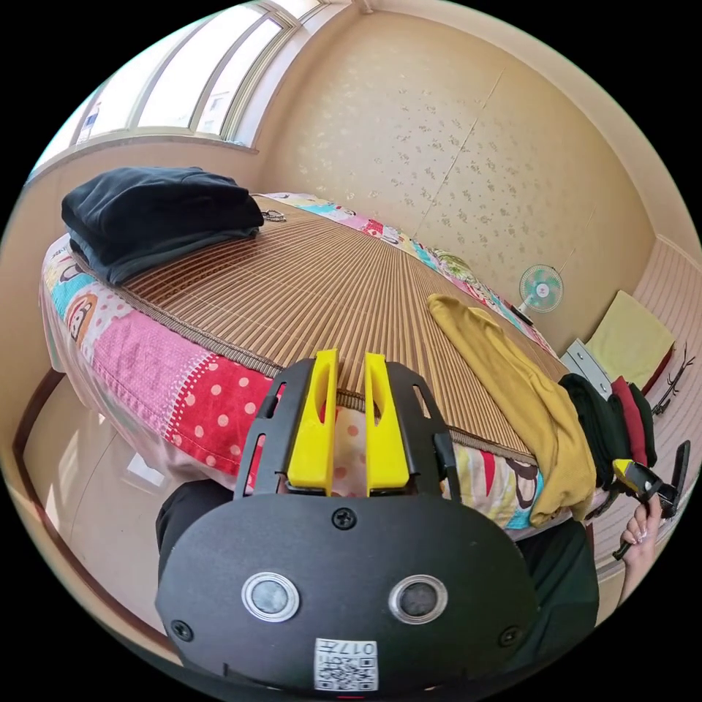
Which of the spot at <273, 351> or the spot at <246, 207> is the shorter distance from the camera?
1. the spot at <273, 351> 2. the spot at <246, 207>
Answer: 1. the spot at <273, 351>
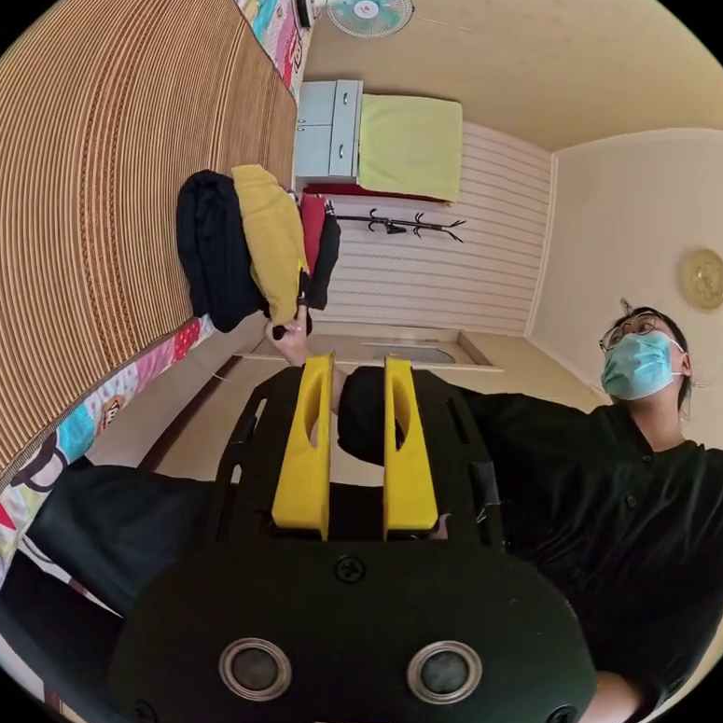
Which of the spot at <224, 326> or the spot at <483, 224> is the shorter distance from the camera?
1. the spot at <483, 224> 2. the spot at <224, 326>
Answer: 2. the spot at <224, 326>
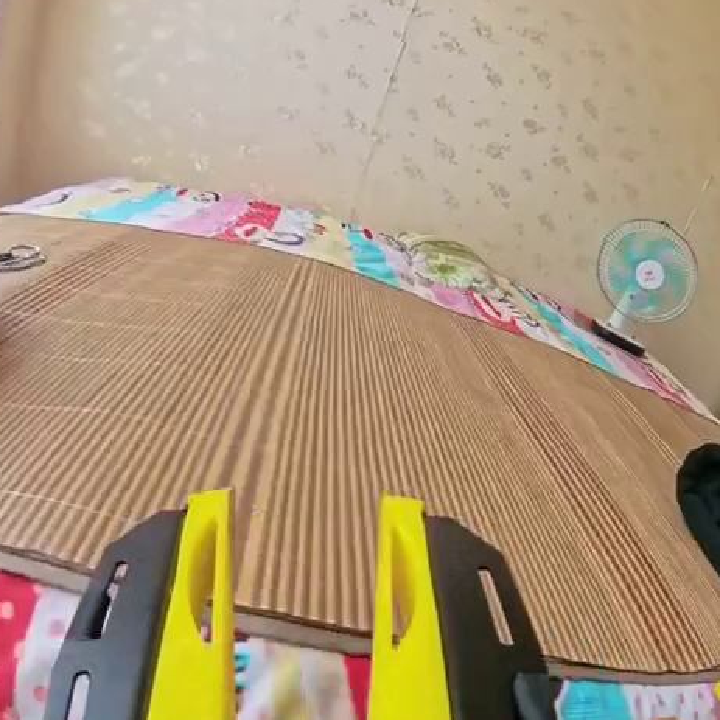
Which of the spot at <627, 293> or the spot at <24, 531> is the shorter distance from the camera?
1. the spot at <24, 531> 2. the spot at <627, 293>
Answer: 1. the spot at <24, 531>
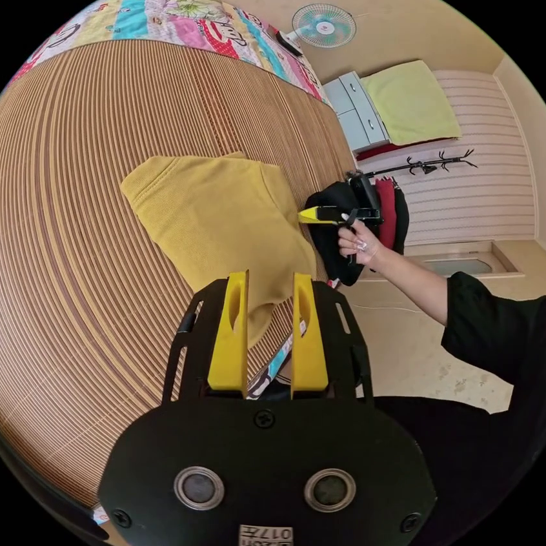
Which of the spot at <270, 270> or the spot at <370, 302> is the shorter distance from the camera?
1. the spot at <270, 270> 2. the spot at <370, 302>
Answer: 1. the spot at <270, 270>
